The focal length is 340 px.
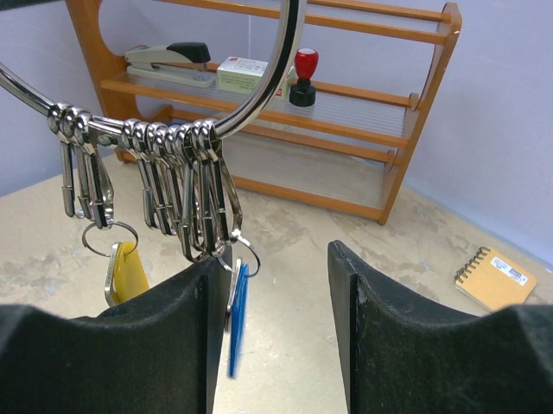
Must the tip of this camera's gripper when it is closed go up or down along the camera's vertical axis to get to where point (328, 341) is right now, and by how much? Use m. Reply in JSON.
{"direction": "down", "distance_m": 0.144}

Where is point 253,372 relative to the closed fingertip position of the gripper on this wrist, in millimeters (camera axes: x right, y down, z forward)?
(-31, 167, 233)

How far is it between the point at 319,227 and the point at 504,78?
13.59 inches

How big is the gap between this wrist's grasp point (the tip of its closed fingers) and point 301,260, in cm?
35.5

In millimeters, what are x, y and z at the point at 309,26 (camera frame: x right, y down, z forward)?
(54, -367, 667)

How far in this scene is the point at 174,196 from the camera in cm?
12.0

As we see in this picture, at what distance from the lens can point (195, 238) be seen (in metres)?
0.12

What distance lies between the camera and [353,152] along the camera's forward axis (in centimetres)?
67.2

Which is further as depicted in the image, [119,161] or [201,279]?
[119,161]

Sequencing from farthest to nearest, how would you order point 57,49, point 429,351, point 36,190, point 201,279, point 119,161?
point 119,161 → point 36,190 → point 57,49 → point 201,279 → point 429,351

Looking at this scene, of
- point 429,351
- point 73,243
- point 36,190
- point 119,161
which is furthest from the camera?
point 119,161

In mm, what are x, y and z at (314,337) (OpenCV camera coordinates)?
(40, 155, 416)

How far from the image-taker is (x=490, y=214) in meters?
0.58

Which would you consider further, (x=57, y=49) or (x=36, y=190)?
(x=36, y=190)

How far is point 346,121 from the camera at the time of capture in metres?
0.50

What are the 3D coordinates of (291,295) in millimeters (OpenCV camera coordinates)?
(12, 113, 456)

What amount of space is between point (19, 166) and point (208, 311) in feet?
2.14

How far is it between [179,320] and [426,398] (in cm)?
5.1

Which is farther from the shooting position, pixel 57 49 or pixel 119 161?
pixel 119 161

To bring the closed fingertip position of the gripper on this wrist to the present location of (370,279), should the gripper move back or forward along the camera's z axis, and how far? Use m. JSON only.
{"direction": "back", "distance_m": 0.051}

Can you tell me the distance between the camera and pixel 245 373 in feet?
1.25

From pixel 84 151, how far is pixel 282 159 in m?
0.56

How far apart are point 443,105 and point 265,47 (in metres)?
0.43

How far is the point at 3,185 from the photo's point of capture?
57.4cm

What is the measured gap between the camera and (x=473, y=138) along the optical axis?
549mm

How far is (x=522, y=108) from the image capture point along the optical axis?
482mm

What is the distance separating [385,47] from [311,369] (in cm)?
52.4
